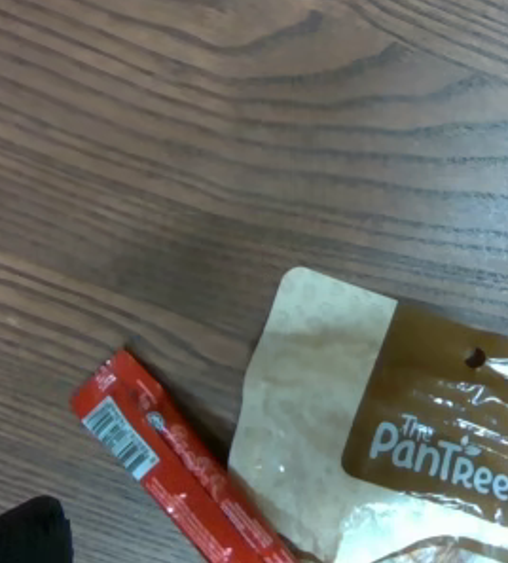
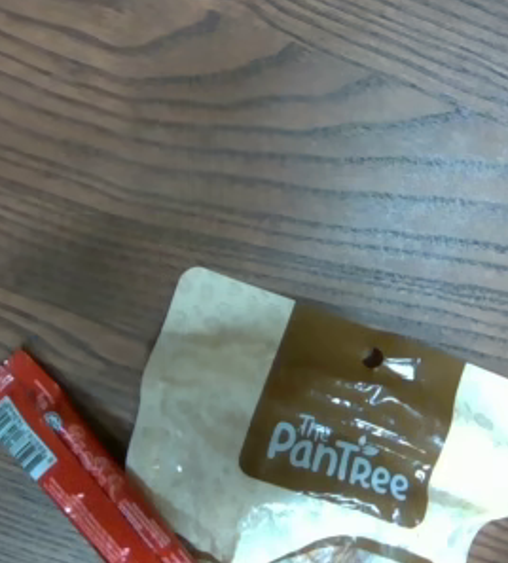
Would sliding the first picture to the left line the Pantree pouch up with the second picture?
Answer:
yes
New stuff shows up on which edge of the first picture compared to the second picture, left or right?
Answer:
left
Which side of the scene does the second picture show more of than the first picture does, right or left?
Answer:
right
